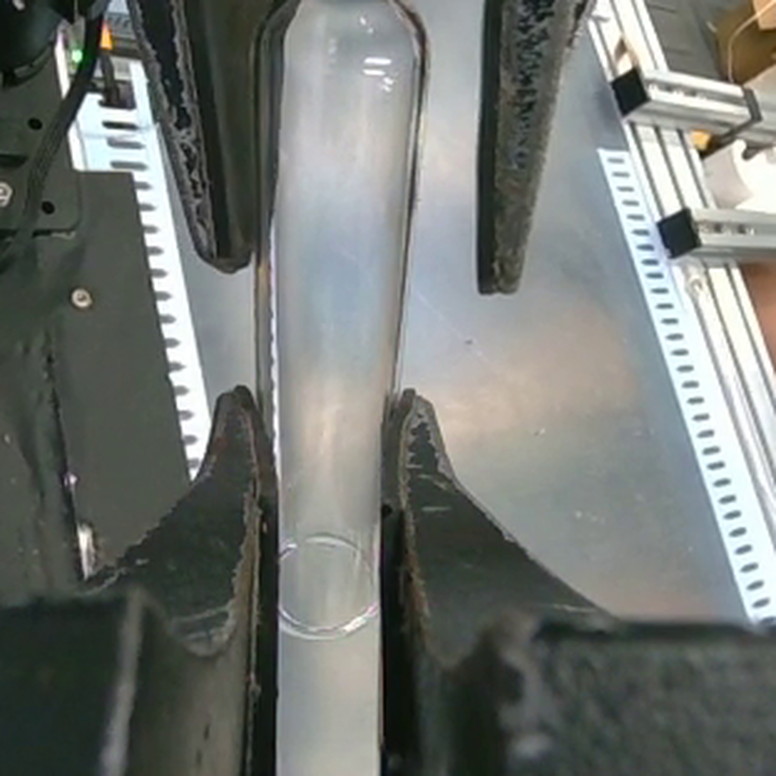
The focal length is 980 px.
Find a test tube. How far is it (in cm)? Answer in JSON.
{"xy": [344, 58], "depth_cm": 10.3}
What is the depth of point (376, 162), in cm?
10.8
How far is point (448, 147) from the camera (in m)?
0.584
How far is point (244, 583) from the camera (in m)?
0.081
